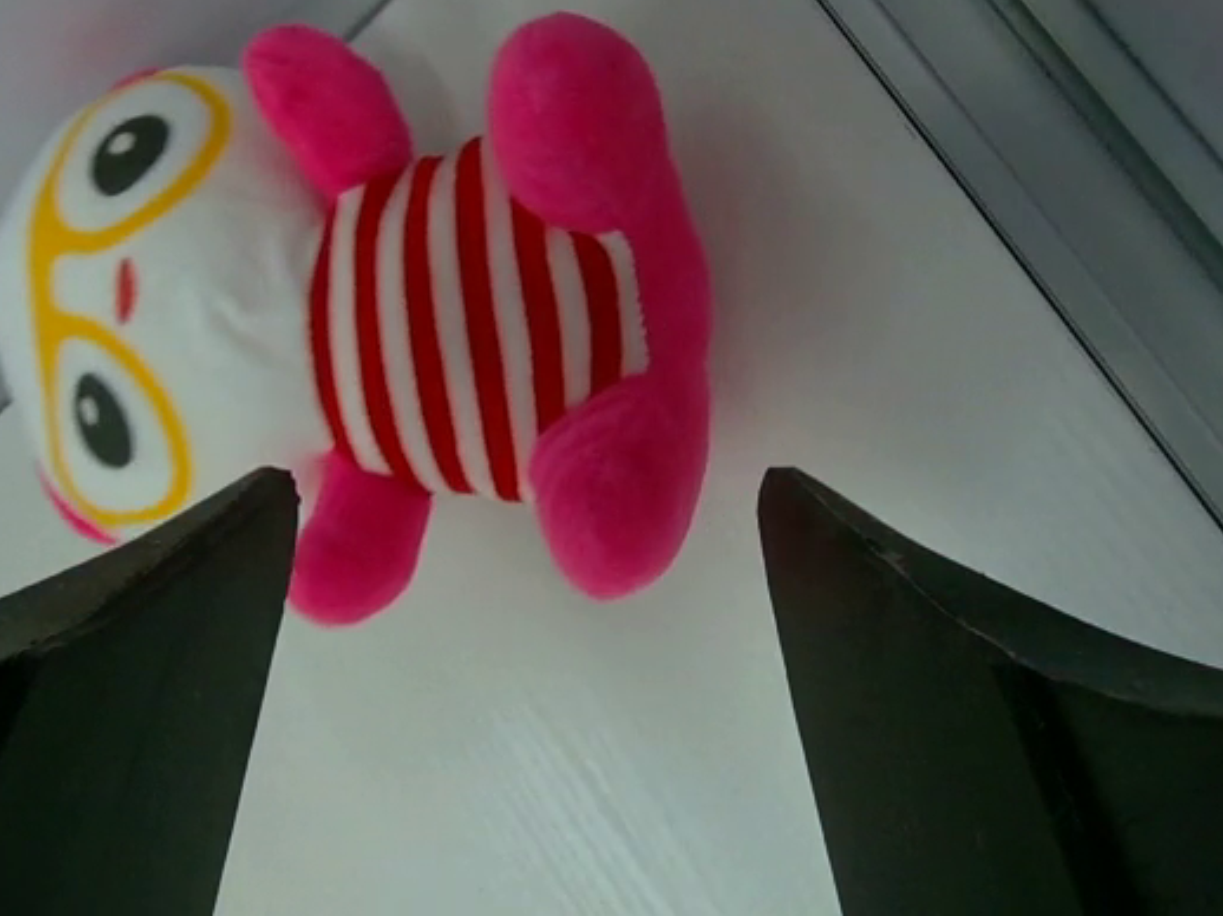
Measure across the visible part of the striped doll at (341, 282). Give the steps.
Physical span ≈ 12.5 cm
Edge pixels: (317, 34), (373, 613)
Span in the image = sqrt((373 - 317)^2 + (613 - 34)^2) = 582 px
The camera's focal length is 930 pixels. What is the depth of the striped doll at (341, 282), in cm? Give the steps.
Depth = focal length * physical span / span in the image = 930 * 12.5 / 582 = 20.0 cm
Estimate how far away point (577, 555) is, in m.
0.180
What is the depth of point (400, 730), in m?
0.278
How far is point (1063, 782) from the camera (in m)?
0.064
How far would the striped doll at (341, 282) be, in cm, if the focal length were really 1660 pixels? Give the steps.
Depth = focal length * physical span / span in the image = 1660 * 12.5 / 582 = 35.7 cm
